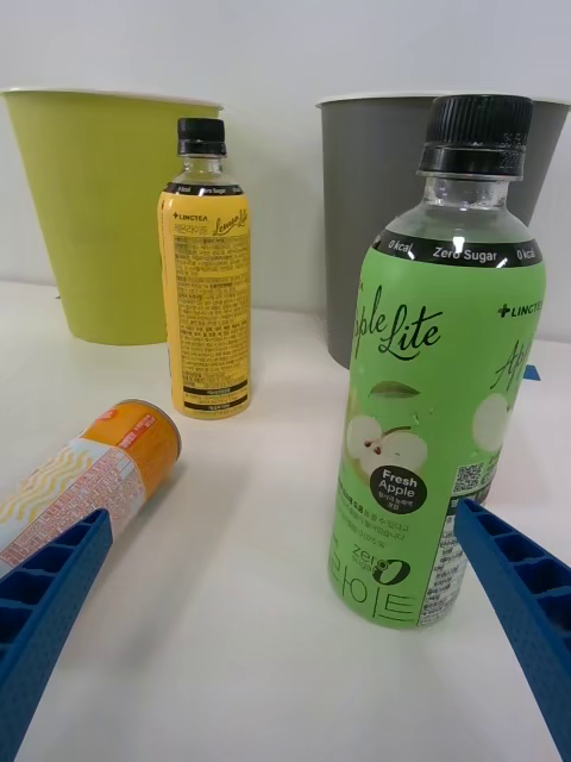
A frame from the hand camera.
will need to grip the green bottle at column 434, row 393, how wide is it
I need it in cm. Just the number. 5.8
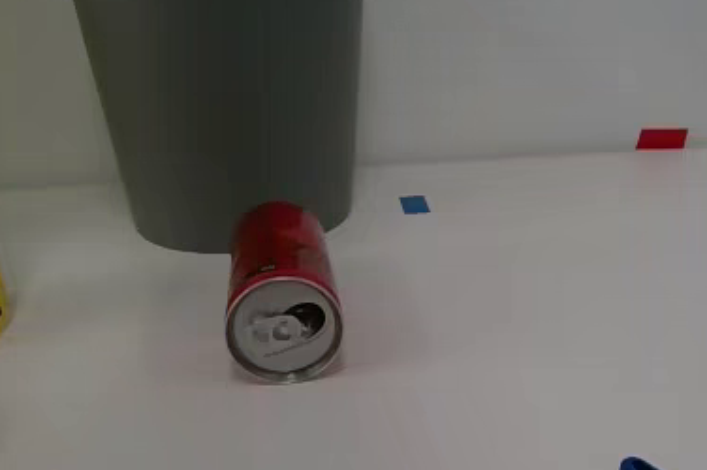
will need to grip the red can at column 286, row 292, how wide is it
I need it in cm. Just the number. 4.8
